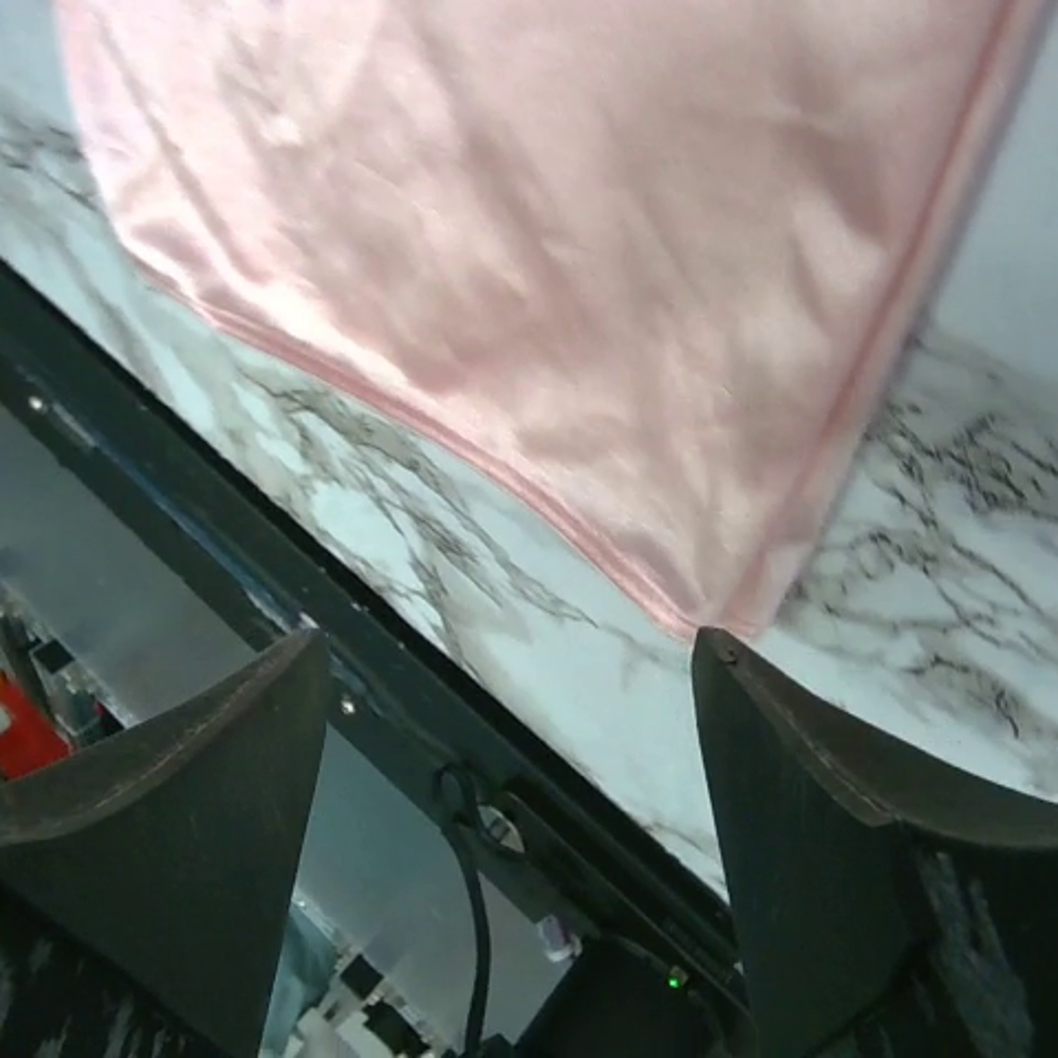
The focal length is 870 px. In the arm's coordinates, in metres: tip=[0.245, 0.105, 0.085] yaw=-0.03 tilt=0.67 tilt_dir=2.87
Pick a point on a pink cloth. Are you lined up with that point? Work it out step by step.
Pink cloth: at (618, 243)
Where the gripper would land if it went straight down: (718, 446)
Error right in the image ≈ -0.028 m
Error up in the image ≈ 0.039 m
Image right, in the arm's axes = (cos(yaw), sin(yaw)) = (cos(-0.03), sin(-0.03)) = (1.000, -0.030)
Image up, in the arm's axes = (-sin(yaw), cos(yaw)) = (0.030, 1.000)
Move = error right × image right + error up × image up = -0.028 × (1.000, -0.030) + 0.039 × (0.030, 1.000) = (-0.027, 0.040) m
Goal = tip + move = (0.245, 0.105) + (-0.027, 0.040) = (0.218, 0.145) m
Distance to move = √((-0.027)² + 0.040²) = 0.048 m
Lined up (within 0.02 m)? 0.048 ≥ 0.02, so no
